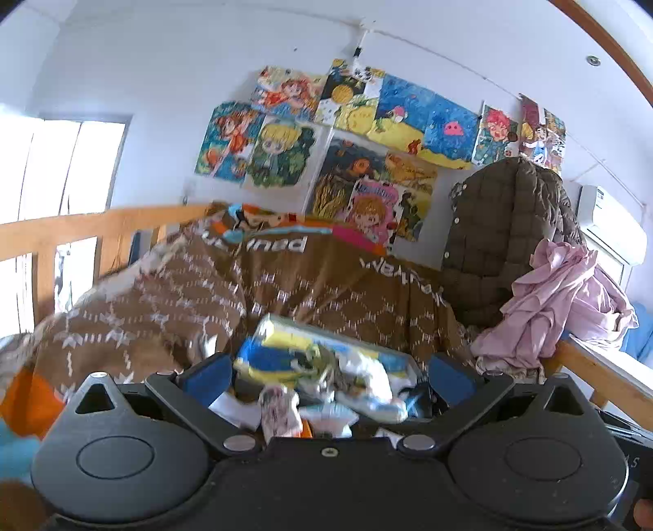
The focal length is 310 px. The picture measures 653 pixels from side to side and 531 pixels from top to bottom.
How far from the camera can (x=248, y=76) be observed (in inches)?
46.60

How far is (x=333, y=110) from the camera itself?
1.243 meters

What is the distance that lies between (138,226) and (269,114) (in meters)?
0.899

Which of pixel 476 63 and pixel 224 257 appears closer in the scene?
pixel 224 257

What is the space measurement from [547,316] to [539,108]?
4.596 ft

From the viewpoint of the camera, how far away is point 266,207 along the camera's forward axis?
52.43 inches

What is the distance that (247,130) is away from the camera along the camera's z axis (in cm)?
124.9

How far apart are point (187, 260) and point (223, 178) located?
73.9cm

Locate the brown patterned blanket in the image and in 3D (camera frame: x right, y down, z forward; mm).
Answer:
[286, 294], at (-112, 32, 773)

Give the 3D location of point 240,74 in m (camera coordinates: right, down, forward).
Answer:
(-0.431, -0.994, 1.178)

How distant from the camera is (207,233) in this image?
94.1cm

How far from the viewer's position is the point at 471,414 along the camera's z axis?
0.069 metres

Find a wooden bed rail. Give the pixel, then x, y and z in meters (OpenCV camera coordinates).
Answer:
(82, 228), at (-0.447, -0.095, 0.409)

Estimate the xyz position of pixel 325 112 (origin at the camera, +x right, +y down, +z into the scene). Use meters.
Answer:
(-0.023, -0.772, 1.242)

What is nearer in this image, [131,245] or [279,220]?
[131,245]

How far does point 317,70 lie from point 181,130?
0.713 metres

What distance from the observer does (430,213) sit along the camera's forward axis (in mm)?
1373

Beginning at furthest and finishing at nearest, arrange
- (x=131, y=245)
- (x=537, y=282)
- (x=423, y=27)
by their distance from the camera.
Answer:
1. (x=423, y=27)
2. (x=537, y=282)
3. (x=131, y=245)

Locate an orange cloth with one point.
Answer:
(33,400)

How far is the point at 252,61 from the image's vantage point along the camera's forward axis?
45.87 inches

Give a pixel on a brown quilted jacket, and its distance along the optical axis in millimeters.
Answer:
[506,245], 935 millimeters

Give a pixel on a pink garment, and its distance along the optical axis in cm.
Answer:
(571, 302), 64.2 cm
